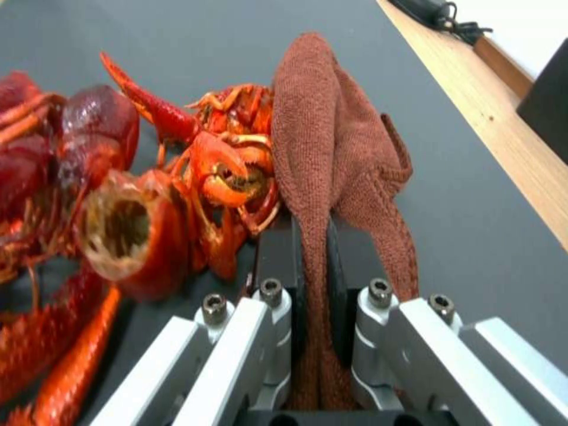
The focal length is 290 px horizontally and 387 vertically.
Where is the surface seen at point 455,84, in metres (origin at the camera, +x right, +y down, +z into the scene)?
(0.230, -0.130, 0.383)

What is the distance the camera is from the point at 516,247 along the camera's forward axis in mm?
212

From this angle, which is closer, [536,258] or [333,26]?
[536,258]

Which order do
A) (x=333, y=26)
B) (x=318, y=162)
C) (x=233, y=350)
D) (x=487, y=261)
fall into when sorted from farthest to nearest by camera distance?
(x=333, y=26) → (x=487, y=261) → (x=318, y=162) → (x=233, y=350)

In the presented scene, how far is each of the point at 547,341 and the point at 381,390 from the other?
0.150m

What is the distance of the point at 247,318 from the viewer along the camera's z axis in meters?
0.077

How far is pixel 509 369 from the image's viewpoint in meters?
0.066

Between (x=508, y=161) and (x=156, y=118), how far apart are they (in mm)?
339

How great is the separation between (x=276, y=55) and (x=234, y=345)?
0.224m

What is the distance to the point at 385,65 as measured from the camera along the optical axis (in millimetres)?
326

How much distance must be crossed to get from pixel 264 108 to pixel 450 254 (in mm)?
137

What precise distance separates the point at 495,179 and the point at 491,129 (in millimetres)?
103

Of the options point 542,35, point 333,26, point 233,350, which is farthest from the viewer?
point 542,35

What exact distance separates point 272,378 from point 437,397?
46 mm

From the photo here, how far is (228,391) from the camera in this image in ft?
0.201

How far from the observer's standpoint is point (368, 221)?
14.0 cm

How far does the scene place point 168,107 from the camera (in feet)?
0.494

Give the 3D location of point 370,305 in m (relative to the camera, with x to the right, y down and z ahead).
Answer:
(0.025, 0.020, 0.085)

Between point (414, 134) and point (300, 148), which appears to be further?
point (414, 134)

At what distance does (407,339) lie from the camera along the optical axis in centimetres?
7.3

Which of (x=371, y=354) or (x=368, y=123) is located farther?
(x=368, y=123)

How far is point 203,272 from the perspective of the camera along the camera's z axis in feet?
0.415

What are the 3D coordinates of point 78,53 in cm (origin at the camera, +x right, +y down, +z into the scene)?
(-13.0, -7.6, 18.1)
